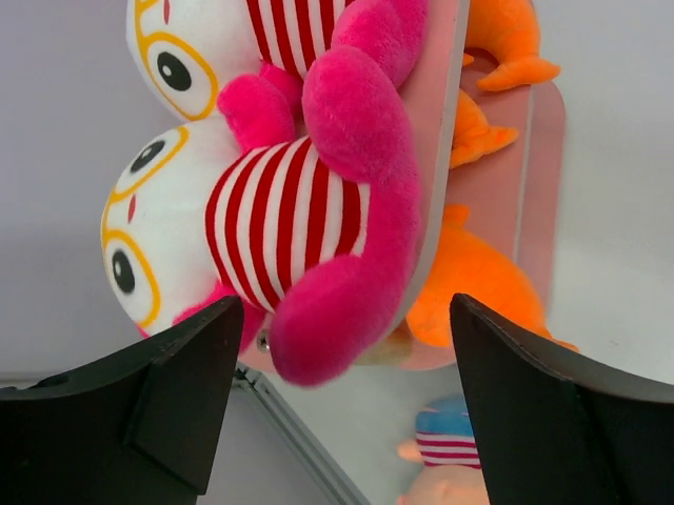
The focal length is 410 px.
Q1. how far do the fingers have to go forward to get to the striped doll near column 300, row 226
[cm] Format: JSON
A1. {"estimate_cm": 2.6}

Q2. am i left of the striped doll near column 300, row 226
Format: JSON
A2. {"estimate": false}

